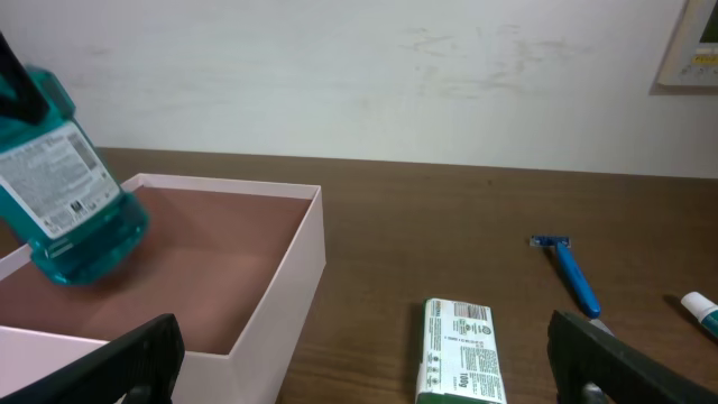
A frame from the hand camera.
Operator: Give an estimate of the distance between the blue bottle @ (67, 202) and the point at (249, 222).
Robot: They're about 165mm apart.
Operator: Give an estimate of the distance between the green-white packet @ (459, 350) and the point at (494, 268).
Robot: They're about 146mm apart.
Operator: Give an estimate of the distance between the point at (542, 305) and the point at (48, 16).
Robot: They're about 825mm apart.
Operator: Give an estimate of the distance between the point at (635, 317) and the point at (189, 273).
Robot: They're about 429mm apart.
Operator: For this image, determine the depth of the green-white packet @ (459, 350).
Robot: It's roughly 261mm from the lens.
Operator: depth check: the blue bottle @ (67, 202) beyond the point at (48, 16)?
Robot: no
